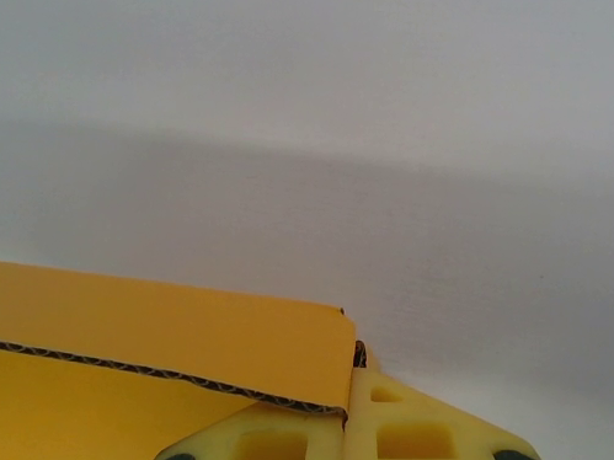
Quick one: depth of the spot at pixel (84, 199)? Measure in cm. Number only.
25.0
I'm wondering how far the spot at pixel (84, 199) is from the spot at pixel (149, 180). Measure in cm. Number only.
3.5
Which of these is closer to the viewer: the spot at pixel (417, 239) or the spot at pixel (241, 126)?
spot at pixel (417, 239)
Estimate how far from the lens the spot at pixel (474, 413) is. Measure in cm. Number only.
18.7
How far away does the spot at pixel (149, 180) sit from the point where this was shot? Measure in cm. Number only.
24.6
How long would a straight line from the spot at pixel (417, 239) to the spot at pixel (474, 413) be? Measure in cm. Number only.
7.5
